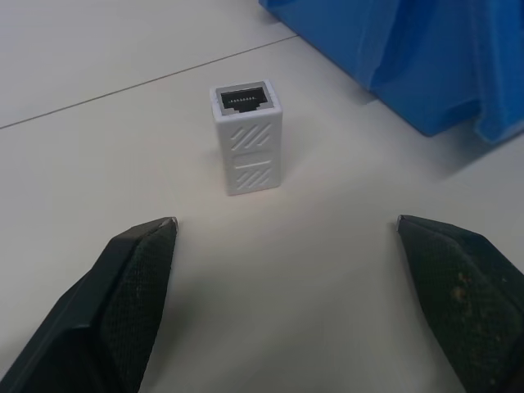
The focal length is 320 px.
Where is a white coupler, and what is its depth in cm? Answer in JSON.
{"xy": [246, 137], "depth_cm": 9.7}
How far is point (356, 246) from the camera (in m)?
0.10
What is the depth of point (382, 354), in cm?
8.2
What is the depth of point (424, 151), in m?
0.13
